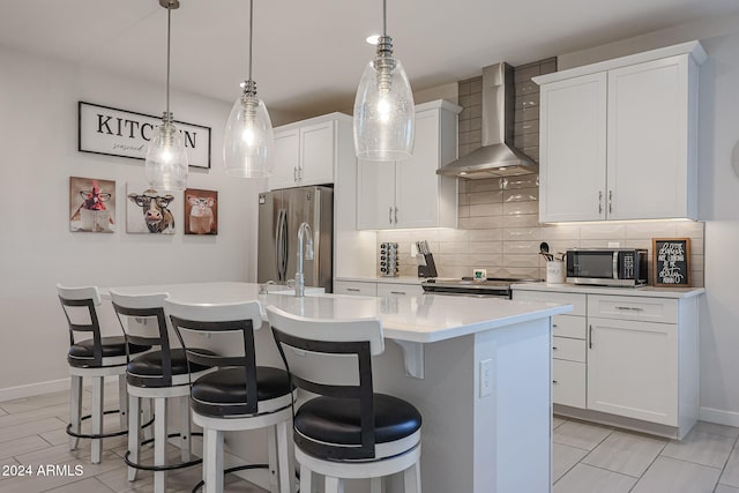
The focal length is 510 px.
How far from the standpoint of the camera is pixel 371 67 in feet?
6.60

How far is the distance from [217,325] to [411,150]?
1.04 meters

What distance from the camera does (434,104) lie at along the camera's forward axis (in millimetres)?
4543

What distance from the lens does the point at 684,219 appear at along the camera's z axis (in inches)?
137

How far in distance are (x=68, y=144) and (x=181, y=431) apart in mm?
2938

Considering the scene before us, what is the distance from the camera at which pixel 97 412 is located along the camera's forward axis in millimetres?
2738

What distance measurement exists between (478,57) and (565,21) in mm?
827

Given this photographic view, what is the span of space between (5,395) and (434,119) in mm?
4146

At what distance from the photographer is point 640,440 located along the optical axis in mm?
3150

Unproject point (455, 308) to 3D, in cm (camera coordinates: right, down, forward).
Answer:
(35, 25, 207)

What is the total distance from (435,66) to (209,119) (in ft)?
7.87

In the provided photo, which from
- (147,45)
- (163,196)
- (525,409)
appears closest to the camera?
(525,409)

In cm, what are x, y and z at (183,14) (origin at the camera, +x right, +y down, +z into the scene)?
(-126, -156, 344)

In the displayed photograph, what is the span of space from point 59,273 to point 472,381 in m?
3.84

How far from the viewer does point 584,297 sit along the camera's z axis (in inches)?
135

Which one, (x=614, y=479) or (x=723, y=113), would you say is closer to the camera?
(x=614, y=479)

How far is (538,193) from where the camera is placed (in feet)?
13.8

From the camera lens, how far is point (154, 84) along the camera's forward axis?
4.84 metres

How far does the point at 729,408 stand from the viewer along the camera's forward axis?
135 inches

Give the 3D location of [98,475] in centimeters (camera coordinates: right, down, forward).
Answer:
(-139, 117, 262)

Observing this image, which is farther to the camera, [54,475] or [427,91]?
[427,91]

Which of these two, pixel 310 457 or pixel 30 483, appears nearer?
pixel 310 457

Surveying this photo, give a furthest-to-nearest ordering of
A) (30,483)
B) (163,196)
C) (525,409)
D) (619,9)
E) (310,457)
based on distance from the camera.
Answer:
(163,196) > (619,9) > (30,483) > (525,409) > (310,457)
